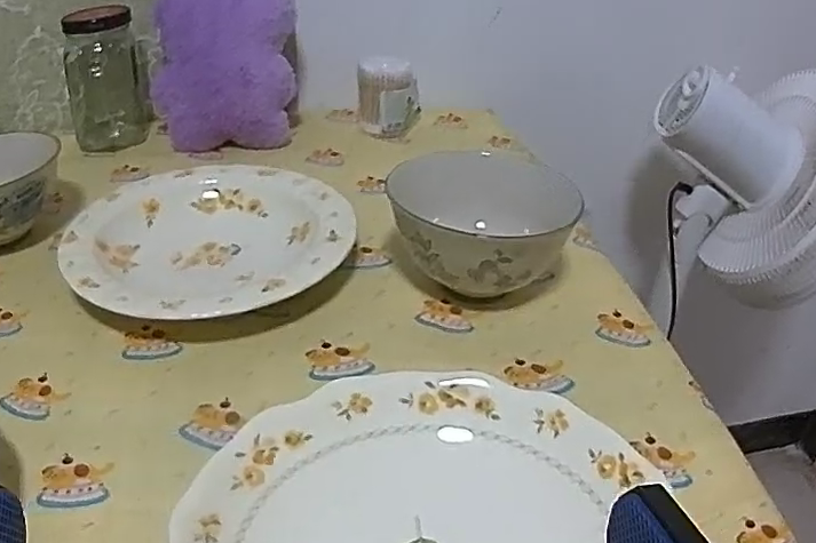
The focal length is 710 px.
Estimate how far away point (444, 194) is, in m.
0.479
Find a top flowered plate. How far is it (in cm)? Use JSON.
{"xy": [214, 240], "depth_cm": 52.0}
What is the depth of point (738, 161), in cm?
62.6
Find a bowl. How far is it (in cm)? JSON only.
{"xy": [462, 240], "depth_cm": 39.2}
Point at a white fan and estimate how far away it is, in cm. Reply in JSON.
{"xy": [799, 162], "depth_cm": 61.0}
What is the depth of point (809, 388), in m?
1.125
